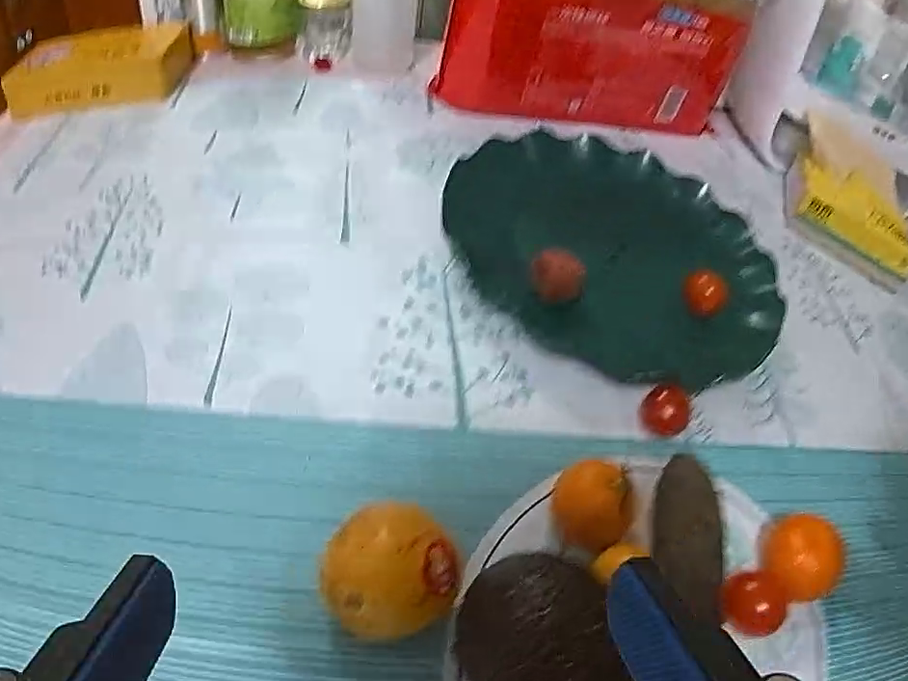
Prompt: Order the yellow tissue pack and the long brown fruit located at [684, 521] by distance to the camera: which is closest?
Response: The long brown fruit

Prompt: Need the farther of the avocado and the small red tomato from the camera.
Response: The small red tomato

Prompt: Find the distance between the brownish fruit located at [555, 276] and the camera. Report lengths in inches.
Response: About 12.6 inches

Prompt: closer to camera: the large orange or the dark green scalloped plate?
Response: The large orange

